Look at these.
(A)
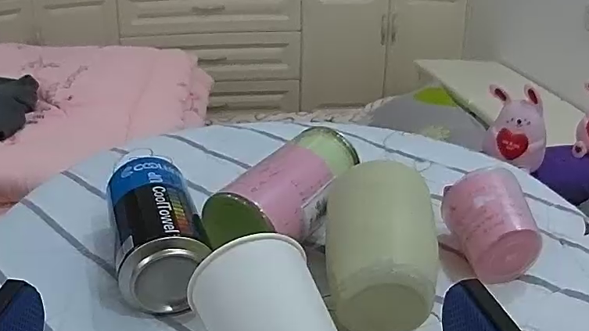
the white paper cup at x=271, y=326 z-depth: 21.6 cm.
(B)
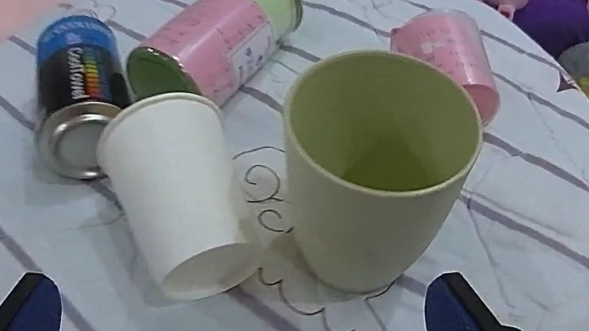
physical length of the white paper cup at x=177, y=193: 10.3 cm.
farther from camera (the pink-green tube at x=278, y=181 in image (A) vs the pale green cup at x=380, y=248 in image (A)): The pink-green tube.
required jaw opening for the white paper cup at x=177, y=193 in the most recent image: 5.8 cm.
